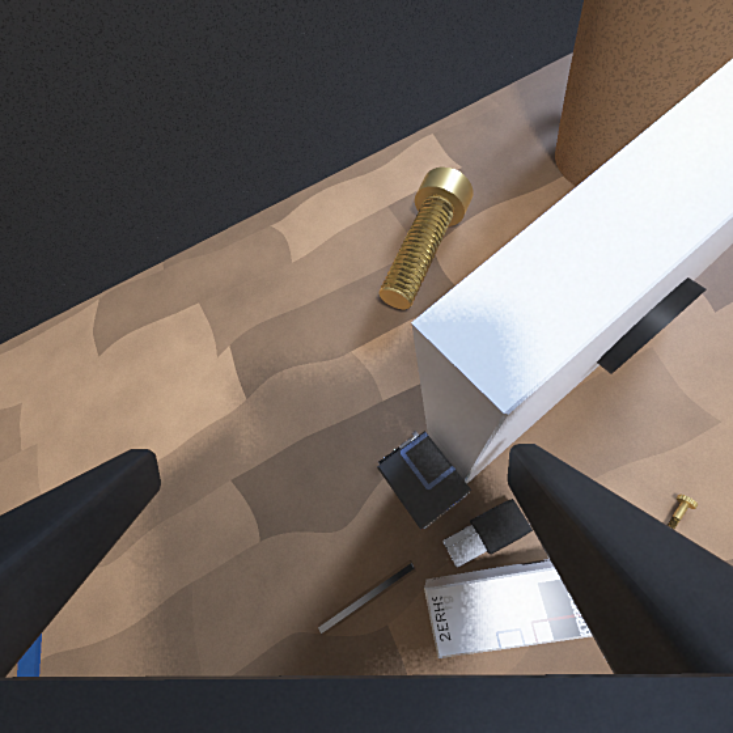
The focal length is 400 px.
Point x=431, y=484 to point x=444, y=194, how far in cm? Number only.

16.6

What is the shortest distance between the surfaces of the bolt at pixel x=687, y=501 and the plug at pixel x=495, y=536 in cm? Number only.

5.2

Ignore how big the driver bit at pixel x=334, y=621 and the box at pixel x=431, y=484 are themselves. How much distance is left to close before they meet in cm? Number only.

1.6

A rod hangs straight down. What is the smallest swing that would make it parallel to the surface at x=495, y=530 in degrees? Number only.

90

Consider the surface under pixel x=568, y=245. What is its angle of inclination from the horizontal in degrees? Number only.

0

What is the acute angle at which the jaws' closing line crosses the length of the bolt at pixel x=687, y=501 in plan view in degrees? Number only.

49

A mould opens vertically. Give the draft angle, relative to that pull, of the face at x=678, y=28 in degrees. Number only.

2

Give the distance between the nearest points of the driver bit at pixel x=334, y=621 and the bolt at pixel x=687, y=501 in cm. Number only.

10.3

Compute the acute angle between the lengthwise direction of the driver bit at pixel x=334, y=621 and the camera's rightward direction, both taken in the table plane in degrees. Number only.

32

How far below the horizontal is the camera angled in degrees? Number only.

67

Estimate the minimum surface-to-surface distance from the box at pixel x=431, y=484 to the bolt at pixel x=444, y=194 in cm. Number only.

8.0

